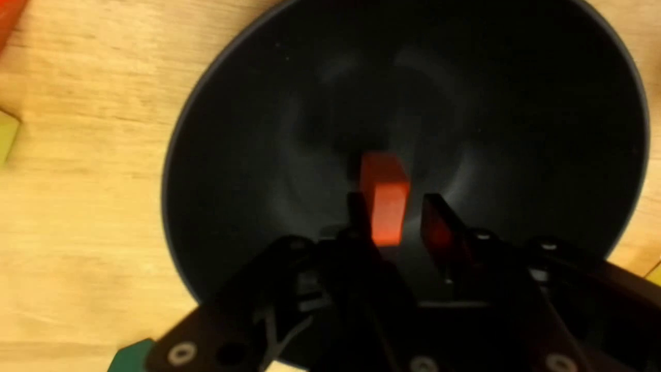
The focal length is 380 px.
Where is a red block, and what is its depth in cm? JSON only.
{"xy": [388, 206], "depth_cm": 15.8}
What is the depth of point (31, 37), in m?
0.16
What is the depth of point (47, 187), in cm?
19.1
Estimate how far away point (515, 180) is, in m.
0.18
